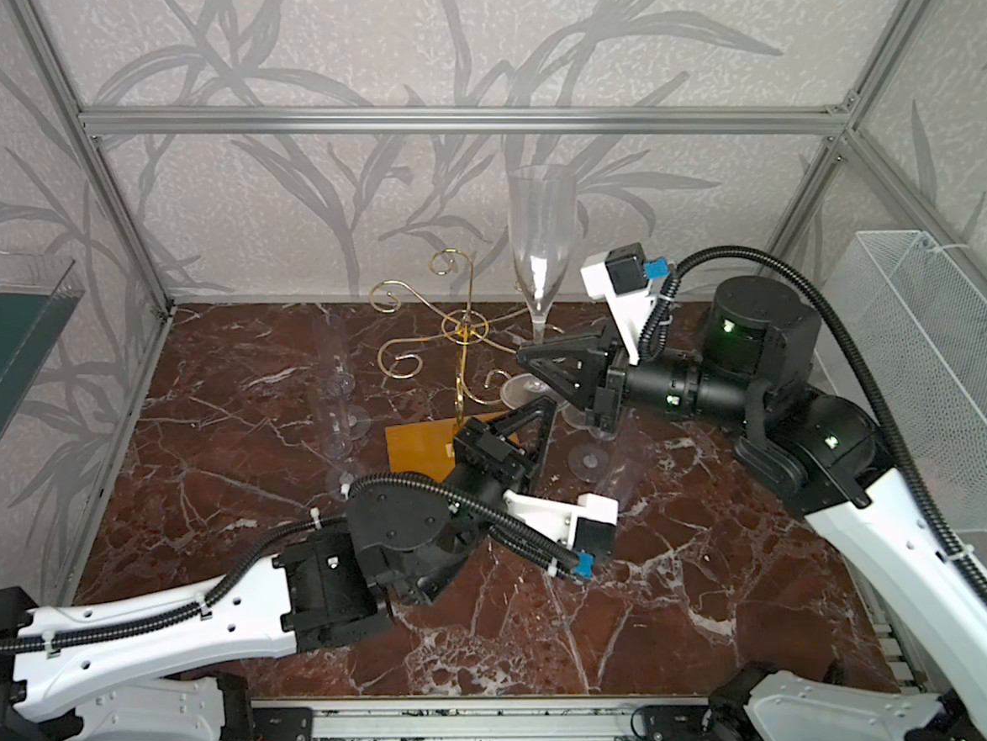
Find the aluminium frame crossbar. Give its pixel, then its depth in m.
(810, 119), 0.960 m
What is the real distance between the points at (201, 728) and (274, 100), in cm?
84.5
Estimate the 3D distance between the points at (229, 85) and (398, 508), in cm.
79.0
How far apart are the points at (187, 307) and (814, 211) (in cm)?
117.9
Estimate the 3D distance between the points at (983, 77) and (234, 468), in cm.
115.7
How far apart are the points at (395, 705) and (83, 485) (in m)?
0.615
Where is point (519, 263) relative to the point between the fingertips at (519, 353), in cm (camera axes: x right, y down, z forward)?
-0.8, -7.7, -5.1
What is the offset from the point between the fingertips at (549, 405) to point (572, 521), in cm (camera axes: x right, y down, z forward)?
0.3, 8.4, -8.2
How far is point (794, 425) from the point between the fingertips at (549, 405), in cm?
19.6
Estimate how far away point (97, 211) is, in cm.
105.9
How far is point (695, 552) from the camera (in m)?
0.909
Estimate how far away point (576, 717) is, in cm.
78.6
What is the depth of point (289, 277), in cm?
124.9
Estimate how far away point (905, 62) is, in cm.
88.0
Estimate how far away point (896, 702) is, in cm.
51.7
